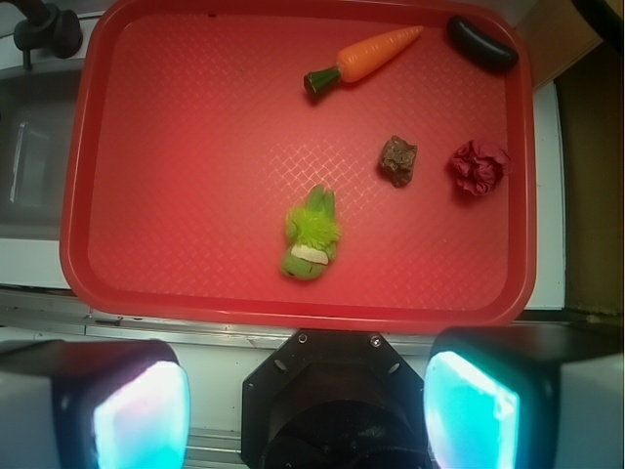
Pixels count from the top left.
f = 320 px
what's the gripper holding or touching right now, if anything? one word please nothing
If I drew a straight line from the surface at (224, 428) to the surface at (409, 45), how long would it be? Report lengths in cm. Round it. 39 centimetres
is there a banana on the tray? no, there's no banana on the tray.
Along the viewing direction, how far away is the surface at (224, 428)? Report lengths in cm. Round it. 27 centimetres
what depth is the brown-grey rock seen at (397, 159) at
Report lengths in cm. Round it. 27 centimetres
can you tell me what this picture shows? a gripper's view looking down at a tray with a few small items spread out on it, including a carrot, a brown lump and a fuzzy green toy, next to a sink.
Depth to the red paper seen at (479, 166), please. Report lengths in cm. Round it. 26 centimetres
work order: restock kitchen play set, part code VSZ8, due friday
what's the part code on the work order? it's VSZ8
